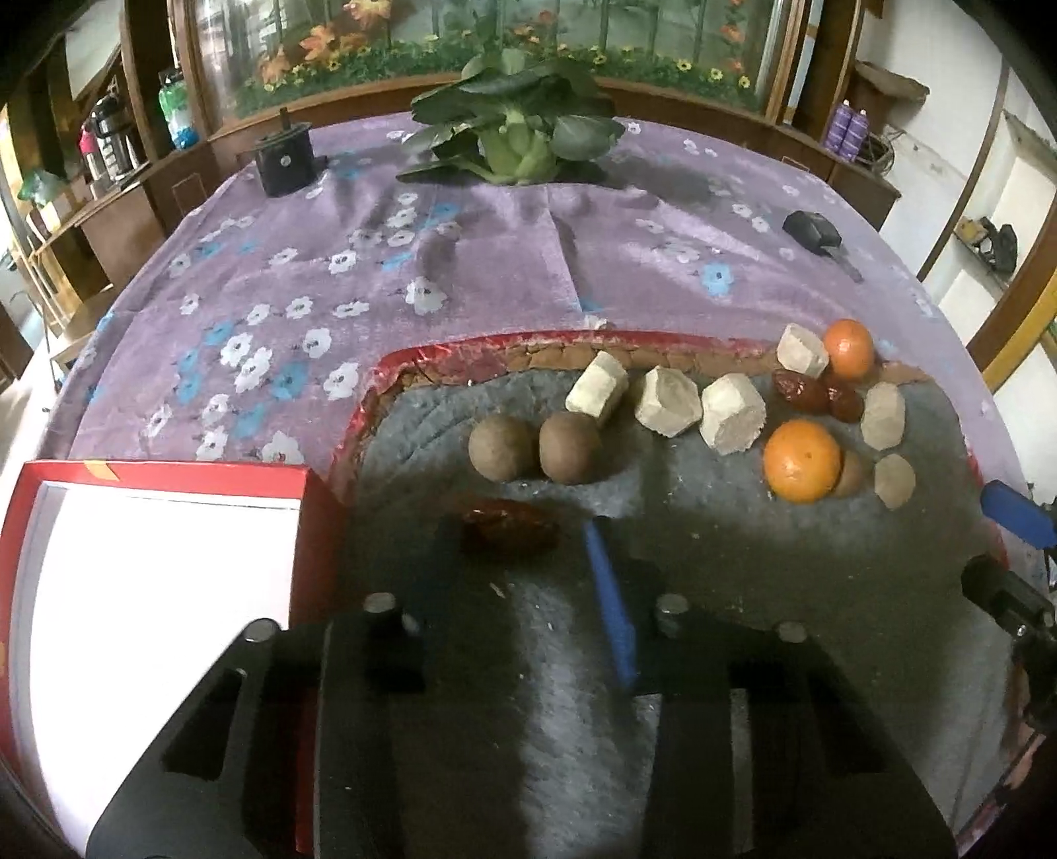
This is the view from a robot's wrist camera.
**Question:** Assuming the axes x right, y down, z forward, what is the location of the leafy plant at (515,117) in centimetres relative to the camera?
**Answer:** (-0.6, -22.8, 23.2)

